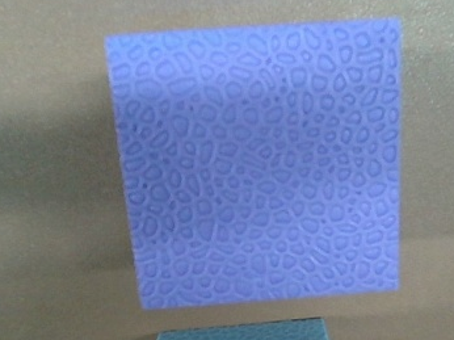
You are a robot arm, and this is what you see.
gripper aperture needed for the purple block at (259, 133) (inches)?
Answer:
2.3
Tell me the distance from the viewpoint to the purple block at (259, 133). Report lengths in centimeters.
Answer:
10.4
